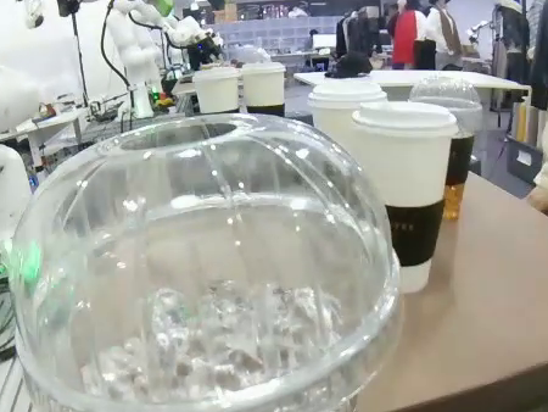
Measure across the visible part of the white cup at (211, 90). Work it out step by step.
Physical span ≈ 7.7 cm
Opposite edges: (196, 90), (238, 90)
Span in the image = 238 - 196 = 42 px
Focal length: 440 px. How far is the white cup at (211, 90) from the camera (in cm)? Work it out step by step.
Depth = focal length · physical span / span in the image = 440 · 7.7 / 42 = 80.7 cm
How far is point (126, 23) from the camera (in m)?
2.022
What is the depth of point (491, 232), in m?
0.496
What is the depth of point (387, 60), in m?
5.671
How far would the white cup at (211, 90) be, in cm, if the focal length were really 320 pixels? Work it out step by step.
Depth = focal length · physical span / span in the image = 320 · 7.7 / 42 = 58.7 cm
